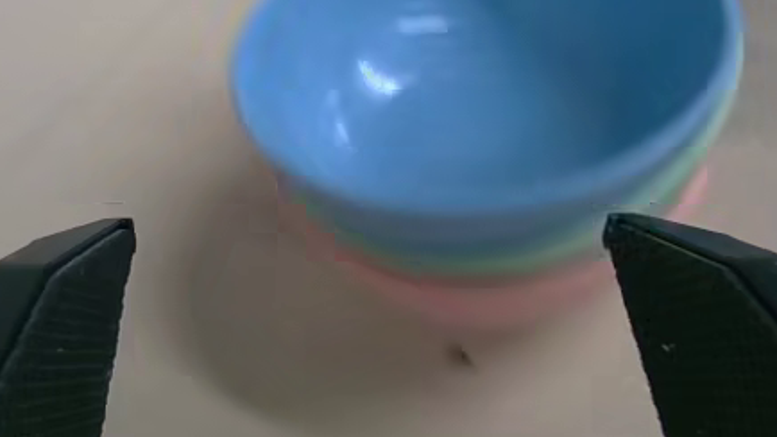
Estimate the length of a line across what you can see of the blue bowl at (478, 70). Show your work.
Actual span: about 14.1 cm
Opposite edges: (240, 118), (740, 18)
Span in pixels = sqrt((740 - 240)^2 + (118 - 18)^2) = 510 px
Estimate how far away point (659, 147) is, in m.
0.170
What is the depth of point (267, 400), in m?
0.220
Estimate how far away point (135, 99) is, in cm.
33.6
